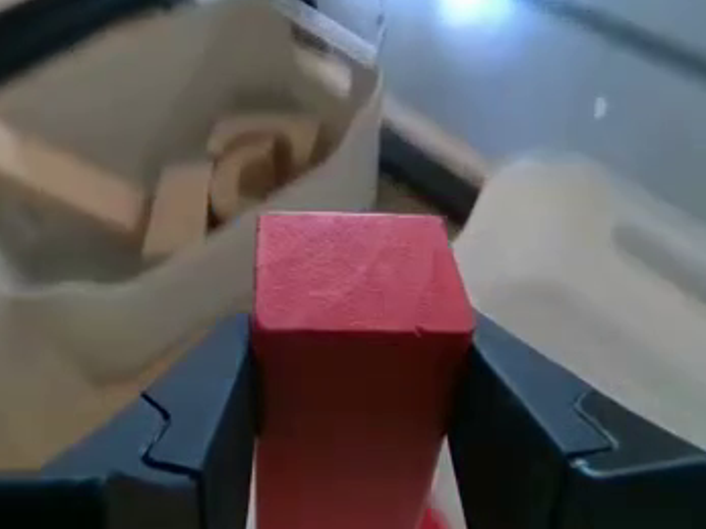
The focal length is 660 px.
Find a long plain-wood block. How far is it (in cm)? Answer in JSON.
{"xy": [45, 173], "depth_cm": 33.7}
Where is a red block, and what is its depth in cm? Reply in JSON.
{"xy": [361, 322], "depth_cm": 8.5}
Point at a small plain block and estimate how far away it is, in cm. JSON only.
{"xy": [180, 204], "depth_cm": 34.9}
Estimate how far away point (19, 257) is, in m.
0.366
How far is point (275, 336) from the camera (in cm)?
8.4
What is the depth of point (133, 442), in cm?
6.4
